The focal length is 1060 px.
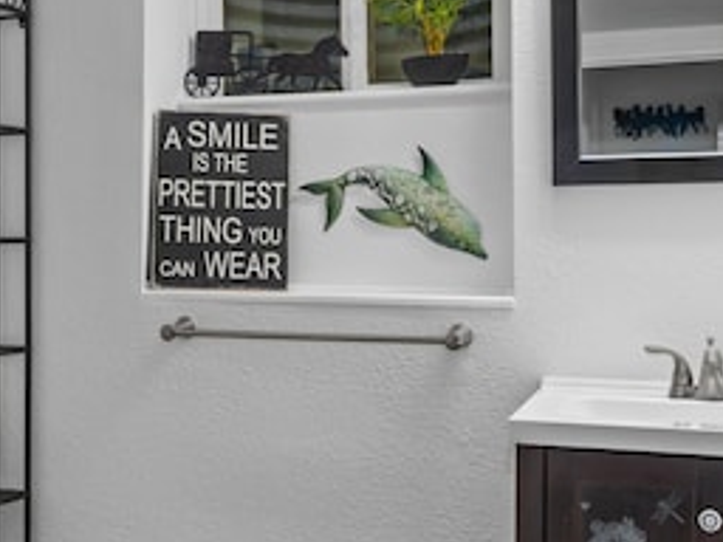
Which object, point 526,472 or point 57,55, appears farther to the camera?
point 57,55

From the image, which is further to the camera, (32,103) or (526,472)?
(32,103)

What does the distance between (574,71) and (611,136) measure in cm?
16

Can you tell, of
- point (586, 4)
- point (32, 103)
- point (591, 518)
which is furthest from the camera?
point (32, 103)

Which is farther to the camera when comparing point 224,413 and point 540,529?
point 224,413

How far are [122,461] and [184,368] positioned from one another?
0.30 metres

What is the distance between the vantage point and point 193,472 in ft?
8.65

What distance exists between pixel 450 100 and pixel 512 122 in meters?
0.20

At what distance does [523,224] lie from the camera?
2391 millimetres

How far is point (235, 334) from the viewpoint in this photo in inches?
101

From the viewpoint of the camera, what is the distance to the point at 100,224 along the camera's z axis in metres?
2.71

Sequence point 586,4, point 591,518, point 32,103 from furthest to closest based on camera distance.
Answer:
point 32,103, point 586,4, point 591,518

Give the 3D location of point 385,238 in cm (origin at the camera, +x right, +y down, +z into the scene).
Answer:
(6, -8, 267)

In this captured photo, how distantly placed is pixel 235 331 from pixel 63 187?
1.99ft

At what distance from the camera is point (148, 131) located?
269cm

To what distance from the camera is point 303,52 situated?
2.81 meters

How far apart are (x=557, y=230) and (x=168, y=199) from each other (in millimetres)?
987

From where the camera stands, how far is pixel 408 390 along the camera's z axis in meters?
2.47

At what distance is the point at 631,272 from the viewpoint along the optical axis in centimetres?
233

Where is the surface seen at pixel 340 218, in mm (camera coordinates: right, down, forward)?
(-55, -131, 2705)

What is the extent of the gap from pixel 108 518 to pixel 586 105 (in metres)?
1.55

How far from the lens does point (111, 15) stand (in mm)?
2703

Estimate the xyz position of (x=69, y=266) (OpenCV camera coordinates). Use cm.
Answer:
(-76, -1, 274)
